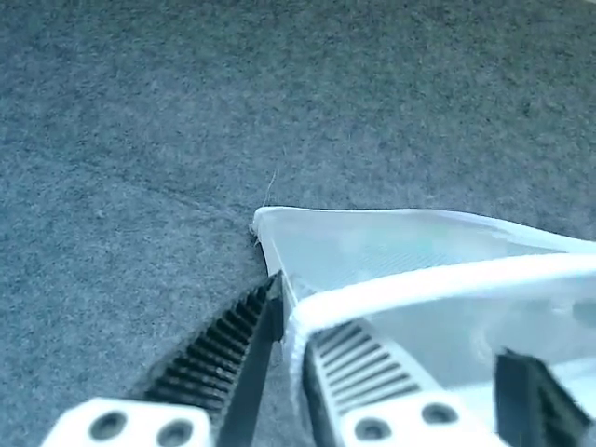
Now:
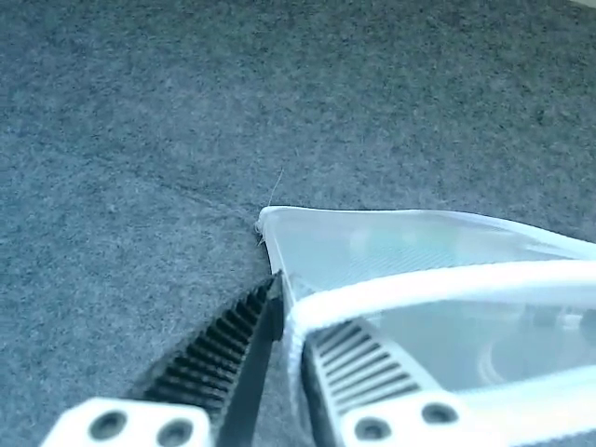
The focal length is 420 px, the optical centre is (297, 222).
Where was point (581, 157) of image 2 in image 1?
[568, 148]
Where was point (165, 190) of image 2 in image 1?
[153, 194]
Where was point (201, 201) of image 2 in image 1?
[189, 204]
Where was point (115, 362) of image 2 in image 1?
[107, 368]
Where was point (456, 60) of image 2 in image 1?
[442, 55]
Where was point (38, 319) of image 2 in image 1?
[28, 328]
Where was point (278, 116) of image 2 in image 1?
[265, 116]
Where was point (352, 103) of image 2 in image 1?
[339, 100]
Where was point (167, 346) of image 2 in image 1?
[159, 350]
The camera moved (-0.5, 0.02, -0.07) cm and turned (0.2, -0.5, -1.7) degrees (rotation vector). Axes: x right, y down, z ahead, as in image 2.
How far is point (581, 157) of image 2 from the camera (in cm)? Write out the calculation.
Same point in image 1: (568, 148)
Lens distortion: small
Corrected for the turn = (568, 148) rotated by (-0.2, 0.5, 1.7) degrees = (575, 157)
Shift in x = 575 - 581 = -6 px, too small to triangulate
Depth ≈ 33.2 cm
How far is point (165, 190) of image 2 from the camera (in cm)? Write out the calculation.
Same point in image 1: (153, 194)
Lens distortion: small
Corrected for the turn = (153, 194) rotated by (-0.2, 0.5, 1.7) degrees = (158, 191)
Shift in x = 158 - 165 = -7 px, too small to triangulate
Depth ≈ 30.6 cm
